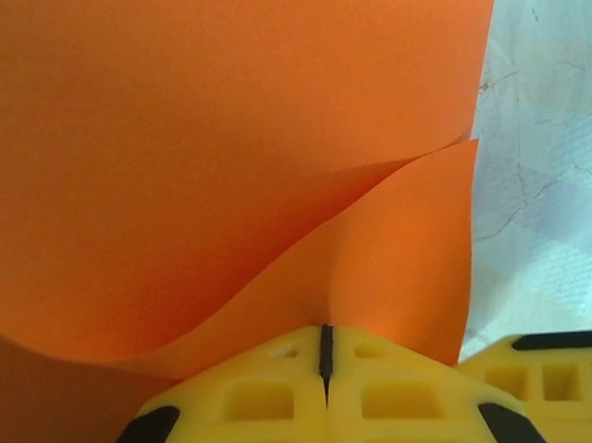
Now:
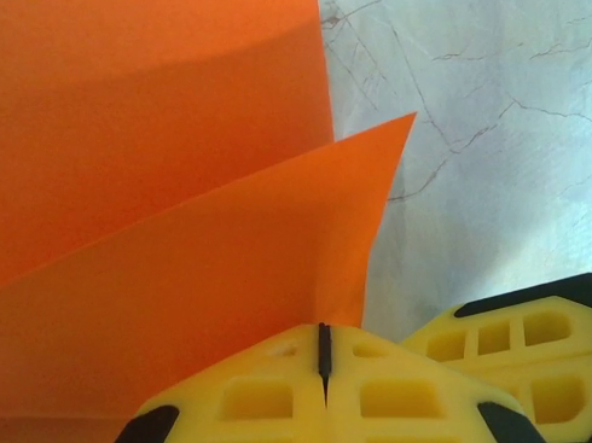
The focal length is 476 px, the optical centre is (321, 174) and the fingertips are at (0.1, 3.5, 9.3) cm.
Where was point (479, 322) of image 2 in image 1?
[541, 360]
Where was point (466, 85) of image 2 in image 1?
[548, 146]
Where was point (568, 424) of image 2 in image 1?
out of view
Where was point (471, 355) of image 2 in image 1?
[537, 398]
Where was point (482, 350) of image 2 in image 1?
[549, 395]
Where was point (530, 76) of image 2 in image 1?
[588, 141]
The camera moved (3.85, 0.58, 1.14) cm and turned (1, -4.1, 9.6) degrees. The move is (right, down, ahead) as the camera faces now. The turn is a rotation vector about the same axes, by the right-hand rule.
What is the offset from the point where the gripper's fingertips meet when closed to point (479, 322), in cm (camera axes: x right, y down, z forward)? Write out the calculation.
Same point in image 1: (541, 360)
Lens distortion: small
With the camera's turn undone = (541, 360) rotated by (-1, 4.1, -9.6) degrees = (616, 333)
Shift in x = 616 - 479 = 137 px
Pixels from centre = 616 - 321 = 295 px
Depth = (focal length × move right - pixels from centre × move ahead) / shift = (476 × 3.85 - 295 × 1.14) / 137 = (1832.6 - 336.3) / 137 = 1496.3 / 137 = 10.9 cm
Right of the camera = (x - centre x) × depth / focal length = (479 - 321) × 10.9 / 476 = 3.6 cm
Down from the camera = (y - centre y) × depth / focal length = (322 - 174) × 10.9 / 476 = 3.4 cm
From the fingertips = (right, down, depth) - fingertips = (3.6, 3.4, 10.9) - (0.1, 3.5, 9.3) = (3.5, -0.1, 1.6) cm
Would the fingertips close on that exact spot? maybe
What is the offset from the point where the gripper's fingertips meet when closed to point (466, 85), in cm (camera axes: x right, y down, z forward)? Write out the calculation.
Same point in image 1: (548, 146)
Lens distortion: small
With the camera's turn undone = (548, 146) rotated by (-1, 4.1, -9.6) degrees = (583, 112)
Shift in x = 583 - 466 = 117 px
Pixels from centre = 583 - 321 = 262 px
Depth = (focal length × move right - pixels from centre × move ahead) / shift = (476 × 3.85 - 262 × 1.14) / 117 = (1832.6 - 298.68) / 117 = 1533.92 / 117 = 13.1 cm
Right of the camera = (x - centre x) × depth / focal length = (466 - 321) × 13.1 / 476 = 4.0 cm
Down from the camera = (y - centre y) × depth / focal length = (85 - 174) × 13.1 / 476 = -2.4 cm
From the fingertips = (right, down, depth) - fingertips = (4.0, -2.4, 13.1) - (0.1, 3.5, 9.3) = (3.9, -5.9, 3.8) cm
Would the fingertips close on that exact spot? no
